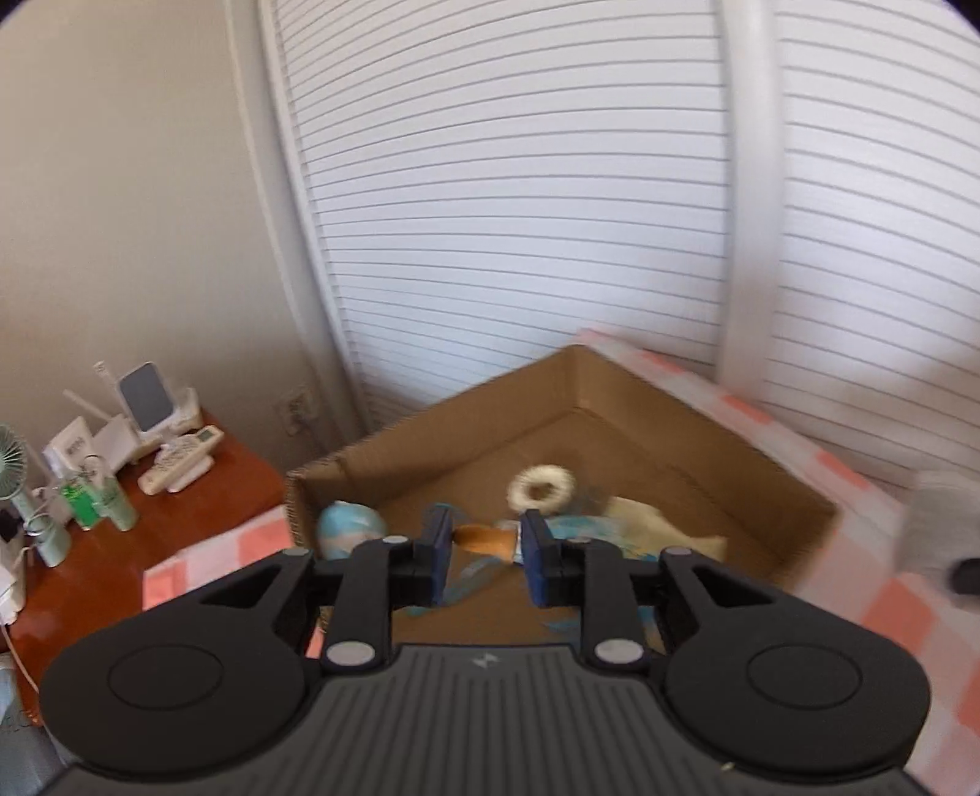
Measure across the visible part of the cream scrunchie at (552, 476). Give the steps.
True size ≈ 4.6 cm
Edges: (508, 489), (574, 489)
Apparent size = 574 - 508 = 66 px
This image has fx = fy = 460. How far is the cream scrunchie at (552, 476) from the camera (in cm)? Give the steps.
Distance = focal length · true size / apparent size = 460 · 4.6 / 66 = 32.1 cm
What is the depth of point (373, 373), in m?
0.930
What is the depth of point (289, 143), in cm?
67.5
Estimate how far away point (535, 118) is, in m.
0.424
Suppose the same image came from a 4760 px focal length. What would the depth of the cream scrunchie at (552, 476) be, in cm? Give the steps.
Distance = focal length · true size / apparent size = 4760 · 4.6 / 66 = 331.8 cm
